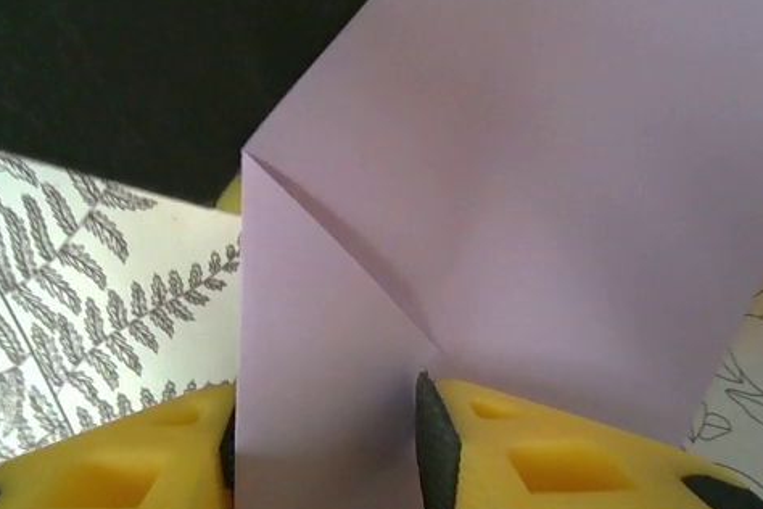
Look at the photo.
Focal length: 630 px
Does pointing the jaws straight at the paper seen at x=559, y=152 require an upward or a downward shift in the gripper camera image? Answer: Go up to aim at the paper seen at x=559, y=152.
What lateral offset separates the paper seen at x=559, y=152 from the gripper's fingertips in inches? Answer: Best guess: 1.6 inches to the right.
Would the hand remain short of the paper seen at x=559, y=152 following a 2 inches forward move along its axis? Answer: no
